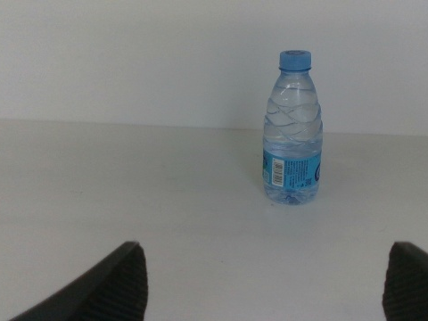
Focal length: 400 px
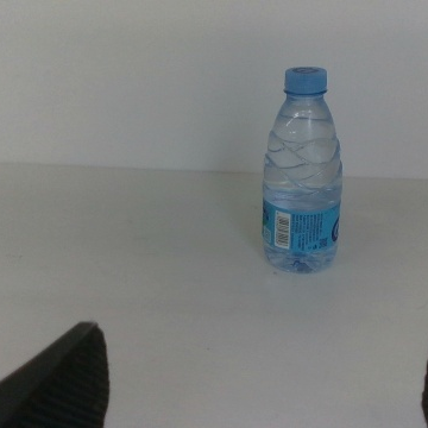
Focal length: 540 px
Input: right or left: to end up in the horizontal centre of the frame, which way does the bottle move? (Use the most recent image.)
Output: left
